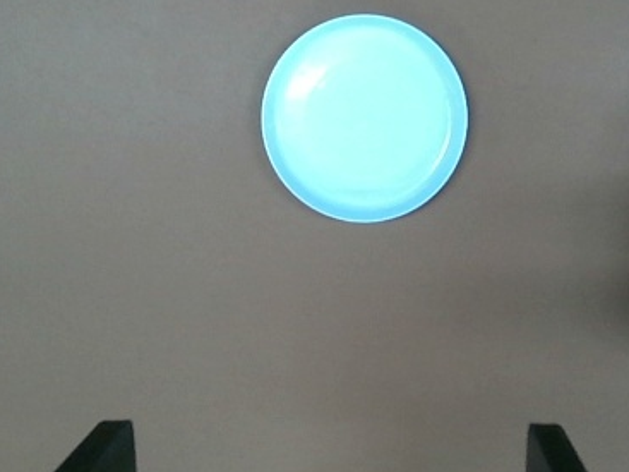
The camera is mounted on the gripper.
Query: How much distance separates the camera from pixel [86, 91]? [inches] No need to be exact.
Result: 25 inches
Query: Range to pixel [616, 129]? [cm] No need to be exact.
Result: 59 centimetres
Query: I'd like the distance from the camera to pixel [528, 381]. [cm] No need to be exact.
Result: 64 centimetres
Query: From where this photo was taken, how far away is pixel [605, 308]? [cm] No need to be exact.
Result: 62 centimetres
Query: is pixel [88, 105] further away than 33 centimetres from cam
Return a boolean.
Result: True
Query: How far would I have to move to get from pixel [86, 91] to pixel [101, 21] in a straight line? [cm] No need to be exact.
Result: 7 centimetres
